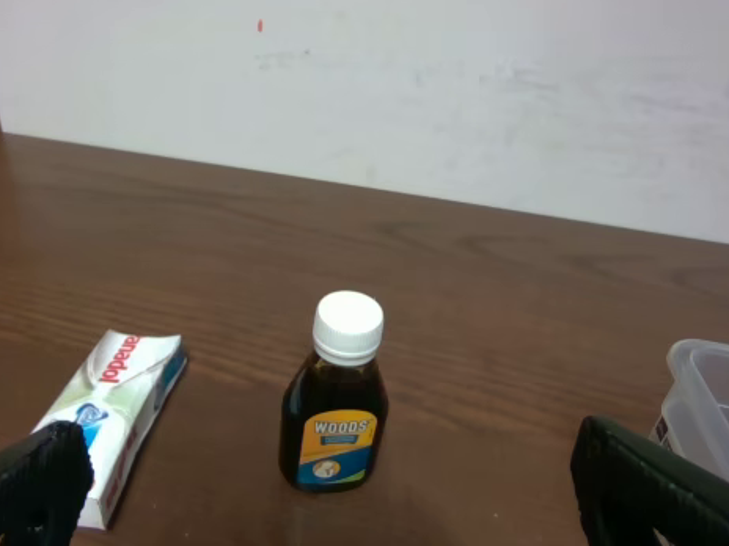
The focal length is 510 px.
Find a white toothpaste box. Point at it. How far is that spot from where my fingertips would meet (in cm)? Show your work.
Where the fingertips would meet: pixel (315, 445), depth ≈ 9.5 cm
White toothpaste box: pixel (120, 413), depth ≈ 26.2 cm
Forward = object depth - fingertip depth = 26.2 - 9.5 = 16.7 cm
Right of the fingertips ≈ -10.3 cm
Down from the fingertips ≈ 4.3 cm
Total distance = √(forward² + right² + down²) = √(16.7² + (-10.3)² + 4.3²) = 20.1 cm
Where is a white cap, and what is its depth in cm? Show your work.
Pixel: (349, 325)
Edge pixels: (344, 364), (351, 292)
Size in pixels = √((351 - 344)² + (364 - 292)²) = 72 px
Real size ≈ 3.2 cm
Depth = focal length · real size / size in pixels = 510 · 3.2 / 72 = 22.7 cm
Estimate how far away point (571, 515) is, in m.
0.27
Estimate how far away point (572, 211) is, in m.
0.58
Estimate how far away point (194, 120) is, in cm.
61.0
